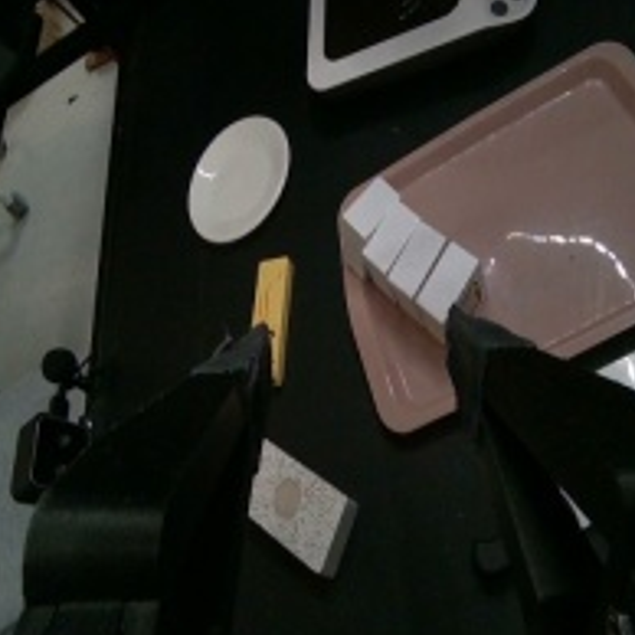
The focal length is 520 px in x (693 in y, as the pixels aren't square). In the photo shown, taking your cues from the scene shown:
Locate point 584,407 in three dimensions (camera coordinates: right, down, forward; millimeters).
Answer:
(31, 8, 58)

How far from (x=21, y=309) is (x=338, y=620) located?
164.0 cm

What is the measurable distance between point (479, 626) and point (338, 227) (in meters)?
0.229

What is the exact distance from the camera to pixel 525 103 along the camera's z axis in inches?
14.36

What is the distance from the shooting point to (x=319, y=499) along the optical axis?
32.2 cm

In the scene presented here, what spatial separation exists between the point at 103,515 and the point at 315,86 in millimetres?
416

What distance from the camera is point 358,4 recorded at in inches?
17.57

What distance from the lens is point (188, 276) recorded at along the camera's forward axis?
46.7 cm

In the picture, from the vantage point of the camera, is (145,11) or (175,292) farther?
(145,11)

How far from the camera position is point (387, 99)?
436 mm

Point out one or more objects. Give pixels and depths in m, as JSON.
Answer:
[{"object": "white plate", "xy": [243, 175], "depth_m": 0.477}, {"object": "white block", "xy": [302, 512], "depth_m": 0.324}, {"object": "pink tray", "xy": [567, 224], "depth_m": 0.326}, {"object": "yellow block", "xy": [270, 306], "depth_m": 0.401}]

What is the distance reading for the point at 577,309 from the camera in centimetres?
30.5

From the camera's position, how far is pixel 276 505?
0.334m

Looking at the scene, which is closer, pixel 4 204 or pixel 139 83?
pixel 139 83

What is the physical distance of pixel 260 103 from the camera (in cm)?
50.5

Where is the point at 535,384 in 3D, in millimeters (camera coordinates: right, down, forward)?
(29, 7, 67)

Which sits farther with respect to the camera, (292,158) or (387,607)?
(292,158)

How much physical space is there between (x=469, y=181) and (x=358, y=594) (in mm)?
224
